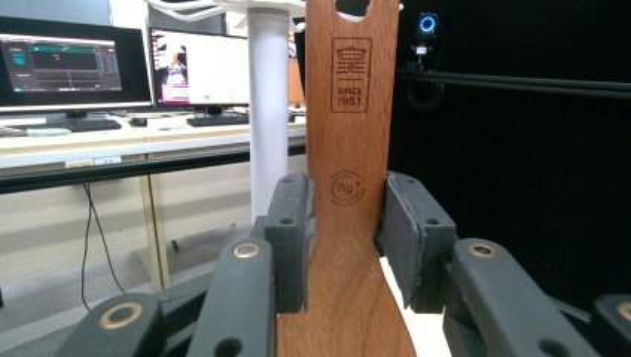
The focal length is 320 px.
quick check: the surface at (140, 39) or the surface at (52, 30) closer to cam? The surface at (52, 30)
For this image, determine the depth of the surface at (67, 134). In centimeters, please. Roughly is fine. 126 cm
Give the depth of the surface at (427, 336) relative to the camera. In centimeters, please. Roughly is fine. 51 cm
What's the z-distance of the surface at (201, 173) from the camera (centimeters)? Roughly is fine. 154 cm
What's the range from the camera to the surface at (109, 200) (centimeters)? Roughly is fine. 131 cm
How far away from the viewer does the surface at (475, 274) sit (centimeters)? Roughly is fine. 6 cm
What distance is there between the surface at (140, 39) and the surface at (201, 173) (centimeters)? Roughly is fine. 69 cm
